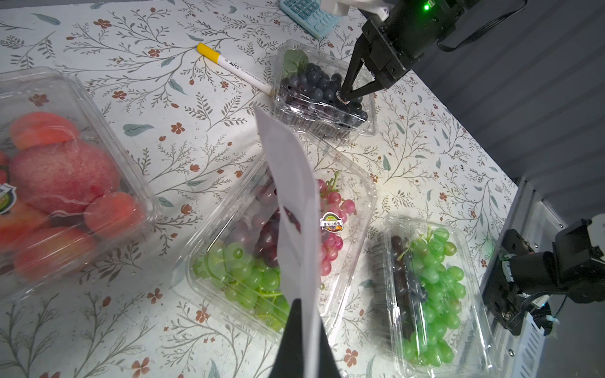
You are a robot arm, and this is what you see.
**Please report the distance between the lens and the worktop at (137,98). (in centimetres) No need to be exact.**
28 cm

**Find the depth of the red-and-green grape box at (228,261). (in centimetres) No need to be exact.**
21 cm

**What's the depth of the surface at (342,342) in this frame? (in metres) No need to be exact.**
0.26 m

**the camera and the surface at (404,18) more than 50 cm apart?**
no

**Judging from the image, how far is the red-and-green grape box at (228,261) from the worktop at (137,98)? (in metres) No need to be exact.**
0.25 m

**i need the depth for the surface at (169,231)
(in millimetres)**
239 mm

